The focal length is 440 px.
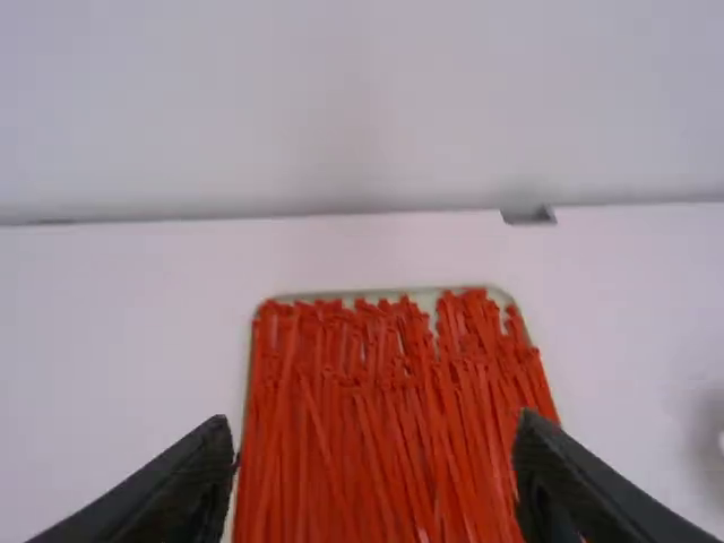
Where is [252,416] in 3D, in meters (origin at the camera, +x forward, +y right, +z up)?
(0.354, -0.096, -0.113)

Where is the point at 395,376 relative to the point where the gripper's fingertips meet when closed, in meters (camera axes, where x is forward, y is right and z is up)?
(0.289, 0.020, -0.053)

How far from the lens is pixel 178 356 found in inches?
15.57

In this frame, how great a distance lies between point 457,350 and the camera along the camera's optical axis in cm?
40.3

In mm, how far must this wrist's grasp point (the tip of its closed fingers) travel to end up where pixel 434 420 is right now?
279

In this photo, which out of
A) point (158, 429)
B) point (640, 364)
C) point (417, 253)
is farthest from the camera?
point (417, 253)

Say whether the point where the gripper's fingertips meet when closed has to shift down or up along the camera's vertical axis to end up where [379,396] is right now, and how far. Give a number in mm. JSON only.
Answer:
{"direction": "down", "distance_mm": 67}

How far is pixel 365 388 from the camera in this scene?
374 mm

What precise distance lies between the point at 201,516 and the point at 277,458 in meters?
0.27

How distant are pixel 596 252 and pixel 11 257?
64.4cm

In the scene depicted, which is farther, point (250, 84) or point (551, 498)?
point (250, 84)

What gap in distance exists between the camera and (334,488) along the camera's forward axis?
0.32 meters

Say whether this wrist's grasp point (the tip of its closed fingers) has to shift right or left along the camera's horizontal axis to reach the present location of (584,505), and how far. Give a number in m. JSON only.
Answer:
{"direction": "right", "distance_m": 0.030}

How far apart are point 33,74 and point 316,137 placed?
26.3cm

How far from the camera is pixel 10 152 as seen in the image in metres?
0.45

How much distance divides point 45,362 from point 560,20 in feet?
1.84

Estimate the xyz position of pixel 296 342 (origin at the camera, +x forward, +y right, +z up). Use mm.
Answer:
(401, -68, -60)

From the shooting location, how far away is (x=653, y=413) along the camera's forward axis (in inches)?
15.05

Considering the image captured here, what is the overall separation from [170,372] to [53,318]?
137mm

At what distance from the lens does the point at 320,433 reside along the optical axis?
1.135 ft

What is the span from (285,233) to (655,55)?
430mm

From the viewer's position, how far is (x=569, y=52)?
1.420 feet

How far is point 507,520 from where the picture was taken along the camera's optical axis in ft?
1.03

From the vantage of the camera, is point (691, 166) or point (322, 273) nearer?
point (322, 273)

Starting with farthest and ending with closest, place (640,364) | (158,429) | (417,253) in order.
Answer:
(417,253)
(640,364)
(158,429)

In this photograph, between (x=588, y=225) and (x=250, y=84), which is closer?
(x=250, y=84)

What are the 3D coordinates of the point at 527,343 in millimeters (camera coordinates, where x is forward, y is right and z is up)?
(413, 146, -63)
